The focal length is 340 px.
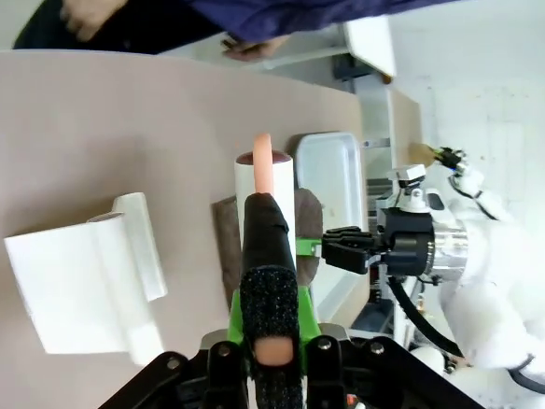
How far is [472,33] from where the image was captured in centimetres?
268.1

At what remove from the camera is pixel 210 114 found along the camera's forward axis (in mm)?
392

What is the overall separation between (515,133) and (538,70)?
721 millimetres

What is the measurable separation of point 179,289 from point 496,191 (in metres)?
3.585

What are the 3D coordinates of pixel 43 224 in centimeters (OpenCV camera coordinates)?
(-18.3, 1.3, 22.7)

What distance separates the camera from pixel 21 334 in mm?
201

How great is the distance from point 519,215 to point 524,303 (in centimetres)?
107.5

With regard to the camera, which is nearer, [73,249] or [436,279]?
[73,249]

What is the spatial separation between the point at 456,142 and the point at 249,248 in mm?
3599

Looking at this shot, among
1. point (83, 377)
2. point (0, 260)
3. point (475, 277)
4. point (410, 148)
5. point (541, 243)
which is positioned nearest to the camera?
point (0, 260)

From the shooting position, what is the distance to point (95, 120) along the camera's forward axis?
266mm

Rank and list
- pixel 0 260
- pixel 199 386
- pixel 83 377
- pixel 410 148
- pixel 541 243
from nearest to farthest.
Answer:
pixel 199 386, pixel 0 260, pixel 83 377, pixel 410 148, pixel 541 243

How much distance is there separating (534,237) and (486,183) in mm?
820

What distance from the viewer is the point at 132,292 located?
199 millimetres

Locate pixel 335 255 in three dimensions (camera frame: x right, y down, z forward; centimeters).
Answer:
(7.2, 5.8, 37.7)

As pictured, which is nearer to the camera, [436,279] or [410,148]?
[436,279]

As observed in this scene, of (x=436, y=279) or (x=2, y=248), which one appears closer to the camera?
(x=2, y=248)

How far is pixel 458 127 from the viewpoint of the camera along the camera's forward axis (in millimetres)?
3055

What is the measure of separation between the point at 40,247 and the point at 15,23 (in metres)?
1.084

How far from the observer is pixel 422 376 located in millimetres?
86

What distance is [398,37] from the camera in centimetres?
313.5

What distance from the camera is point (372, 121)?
134.92 inches

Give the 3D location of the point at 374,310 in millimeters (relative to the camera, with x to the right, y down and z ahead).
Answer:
(768, 788, 2358)
